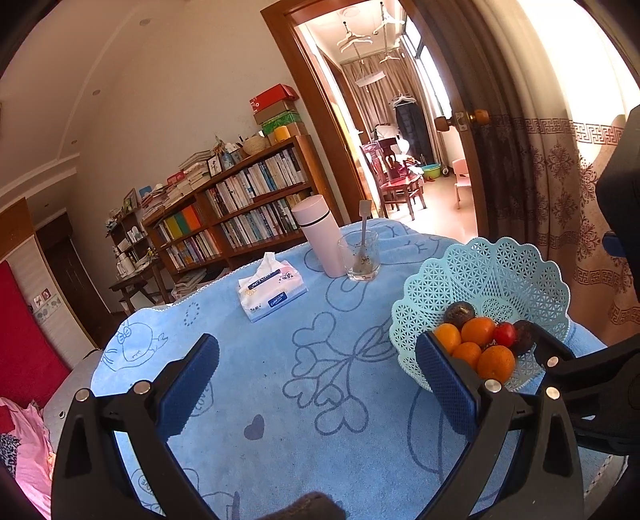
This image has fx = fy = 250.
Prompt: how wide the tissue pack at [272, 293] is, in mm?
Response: 125 mm

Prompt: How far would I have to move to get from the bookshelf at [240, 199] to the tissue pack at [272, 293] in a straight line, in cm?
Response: 121.8 cm

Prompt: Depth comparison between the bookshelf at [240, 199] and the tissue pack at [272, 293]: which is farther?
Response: the bookshelf

